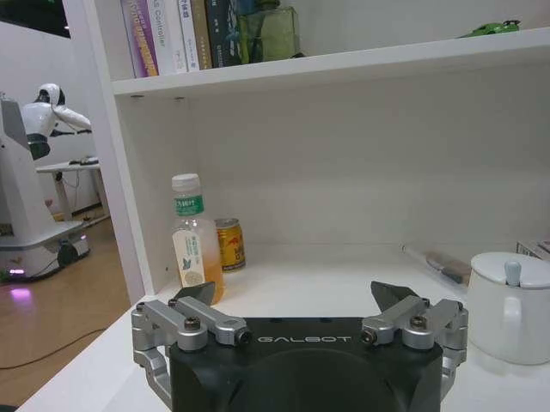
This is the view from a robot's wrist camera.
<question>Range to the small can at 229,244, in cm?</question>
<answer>61</answer>
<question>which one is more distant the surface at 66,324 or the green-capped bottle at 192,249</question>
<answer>surface at 66,324</answer>
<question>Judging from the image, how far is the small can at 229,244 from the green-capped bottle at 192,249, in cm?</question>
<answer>12</answer>
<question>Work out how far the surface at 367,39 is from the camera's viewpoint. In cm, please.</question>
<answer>60</answer>
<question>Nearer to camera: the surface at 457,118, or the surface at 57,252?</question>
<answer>surface at 457,118</answer>
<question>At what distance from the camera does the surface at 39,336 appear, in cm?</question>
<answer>177</answer>
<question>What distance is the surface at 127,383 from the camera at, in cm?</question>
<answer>37</answer>
